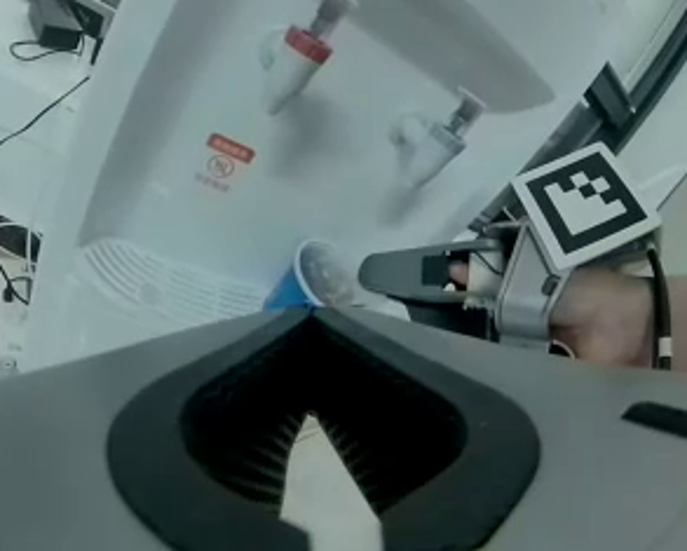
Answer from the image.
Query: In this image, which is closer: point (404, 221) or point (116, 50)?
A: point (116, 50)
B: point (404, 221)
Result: A
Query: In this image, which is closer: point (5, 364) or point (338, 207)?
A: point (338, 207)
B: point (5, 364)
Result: A
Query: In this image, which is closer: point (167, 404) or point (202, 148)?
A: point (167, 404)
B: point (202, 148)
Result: A
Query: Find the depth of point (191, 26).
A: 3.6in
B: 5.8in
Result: B
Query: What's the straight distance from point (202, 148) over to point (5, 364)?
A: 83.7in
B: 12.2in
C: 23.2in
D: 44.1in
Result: C
